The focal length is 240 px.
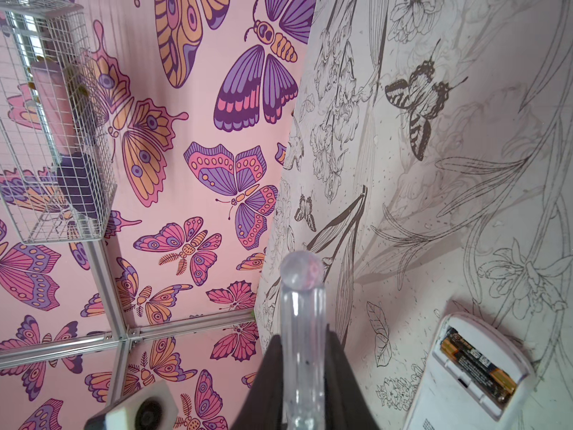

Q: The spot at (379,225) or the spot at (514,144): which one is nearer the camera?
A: the spot at (514,144)
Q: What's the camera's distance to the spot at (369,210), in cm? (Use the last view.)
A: 28 centimeters
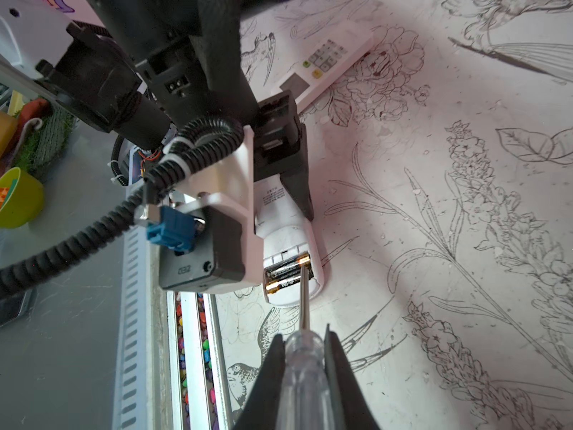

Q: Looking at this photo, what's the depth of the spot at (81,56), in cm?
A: 27 centimeters
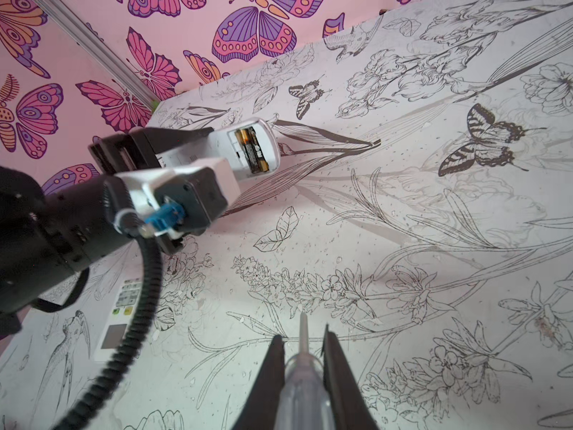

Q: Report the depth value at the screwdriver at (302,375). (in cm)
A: 7 centimeters
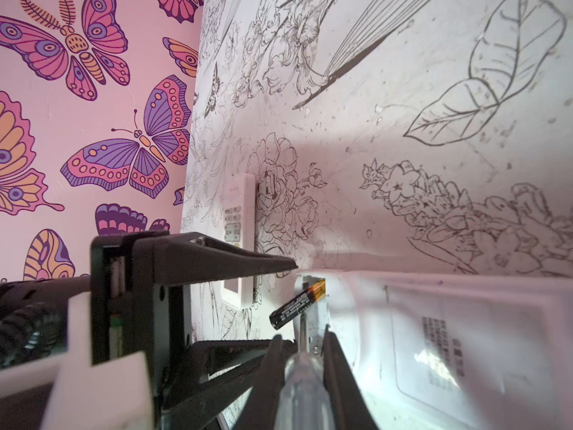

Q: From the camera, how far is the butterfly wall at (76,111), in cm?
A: 49 centimeters
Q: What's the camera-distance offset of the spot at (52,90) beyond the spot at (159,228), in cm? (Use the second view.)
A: 19 centimeters
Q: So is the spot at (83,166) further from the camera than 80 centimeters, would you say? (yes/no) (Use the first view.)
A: no
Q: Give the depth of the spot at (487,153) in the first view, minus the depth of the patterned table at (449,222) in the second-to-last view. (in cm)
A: -4 centimeters
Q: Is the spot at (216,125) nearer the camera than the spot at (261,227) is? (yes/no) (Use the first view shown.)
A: yes
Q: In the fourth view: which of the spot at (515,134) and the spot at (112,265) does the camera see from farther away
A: the spot at (112,265)
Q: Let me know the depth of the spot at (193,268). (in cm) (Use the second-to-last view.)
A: 34 centimeters
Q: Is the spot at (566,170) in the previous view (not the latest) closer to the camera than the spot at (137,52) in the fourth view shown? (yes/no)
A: yes
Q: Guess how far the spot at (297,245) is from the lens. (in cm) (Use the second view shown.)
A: 22 centimeters
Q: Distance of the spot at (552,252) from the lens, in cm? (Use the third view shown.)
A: 16 centimeters
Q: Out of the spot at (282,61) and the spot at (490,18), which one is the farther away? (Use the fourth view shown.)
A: the spot at (282,61)
